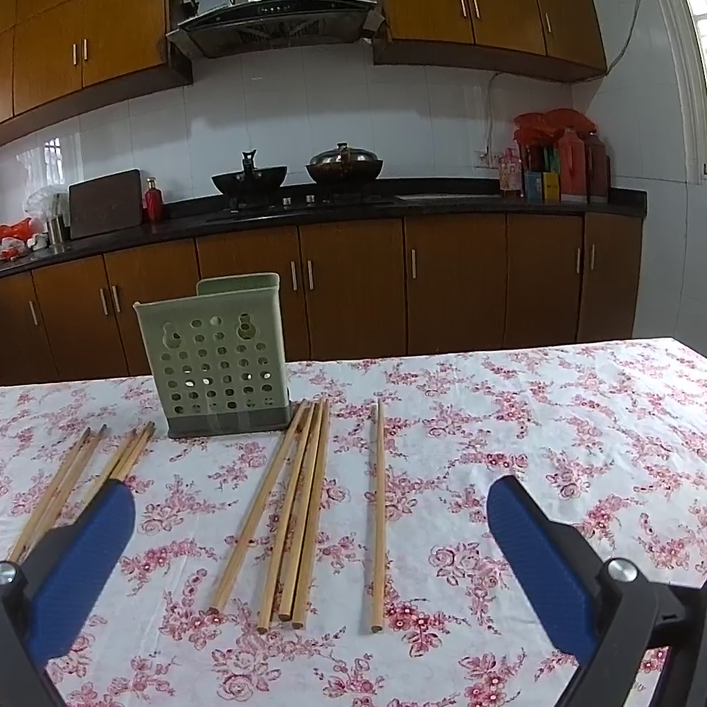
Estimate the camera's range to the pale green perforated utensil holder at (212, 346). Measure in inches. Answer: 14.9in
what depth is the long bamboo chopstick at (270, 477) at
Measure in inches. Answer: 13.5in
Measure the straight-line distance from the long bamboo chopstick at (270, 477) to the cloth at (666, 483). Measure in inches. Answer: 13.7in
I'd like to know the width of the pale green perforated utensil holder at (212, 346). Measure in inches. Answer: 5.0in
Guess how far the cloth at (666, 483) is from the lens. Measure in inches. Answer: 10.3in
